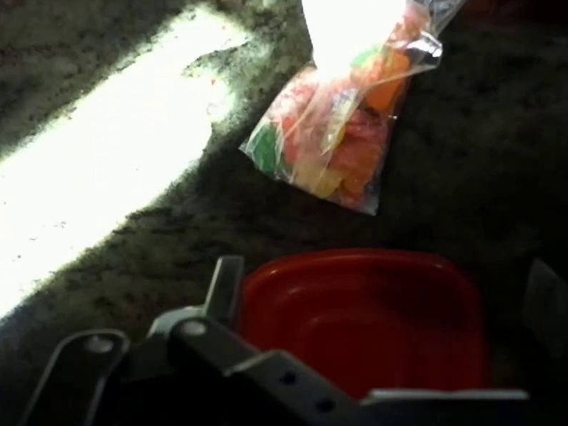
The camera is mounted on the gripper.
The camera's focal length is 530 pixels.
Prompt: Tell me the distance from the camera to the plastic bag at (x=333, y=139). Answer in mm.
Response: 280 mm

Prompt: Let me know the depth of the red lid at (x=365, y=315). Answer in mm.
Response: 320 mm

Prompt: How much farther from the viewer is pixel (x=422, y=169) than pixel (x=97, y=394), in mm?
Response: 204 mm

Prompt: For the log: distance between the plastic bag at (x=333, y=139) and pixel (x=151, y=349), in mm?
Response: 186 mm

